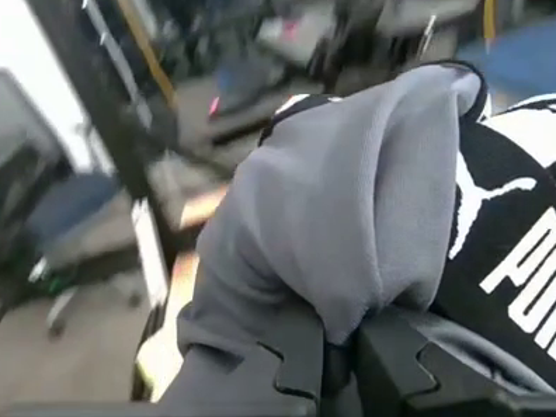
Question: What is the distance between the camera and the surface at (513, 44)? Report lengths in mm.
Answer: 370

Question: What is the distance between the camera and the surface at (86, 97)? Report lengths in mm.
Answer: 656

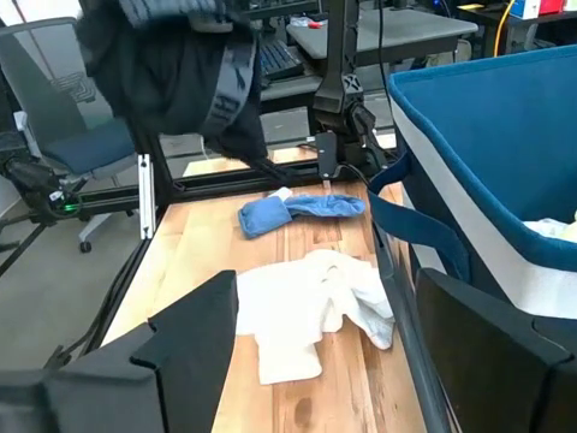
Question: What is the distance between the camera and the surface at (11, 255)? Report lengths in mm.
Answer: 2775

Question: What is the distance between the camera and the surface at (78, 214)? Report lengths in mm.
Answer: 844

